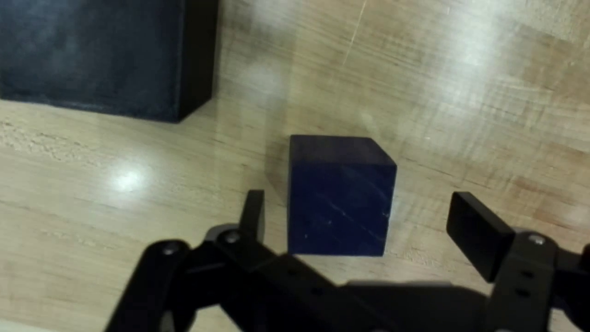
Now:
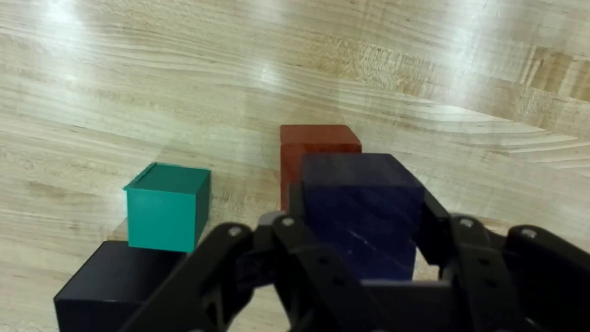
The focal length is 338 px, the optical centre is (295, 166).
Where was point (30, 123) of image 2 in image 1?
out of view
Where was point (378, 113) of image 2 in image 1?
out of view
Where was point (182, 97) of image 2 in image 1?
out of view
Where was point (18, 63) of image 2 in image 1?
out of view
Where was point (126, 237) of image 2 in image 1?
out of view
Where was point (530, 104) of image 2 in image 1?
out of view
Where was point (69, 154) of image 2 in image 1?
out of view
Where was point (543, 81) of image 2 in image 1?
out of view
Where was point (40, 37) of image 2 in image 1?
out of view
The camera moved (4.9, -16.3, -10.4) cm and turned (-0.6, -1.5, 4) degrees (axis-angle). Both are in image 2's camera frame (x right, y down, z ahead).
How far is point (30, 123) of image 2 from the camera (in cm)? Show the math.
Match in image 1: out of view, so can't triangulate
Depth: about 24.4 cm
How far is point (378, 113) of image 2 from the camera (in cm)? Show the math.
Match in image 1: out of view, so can't triangulate
Depth: about 24.6 cm
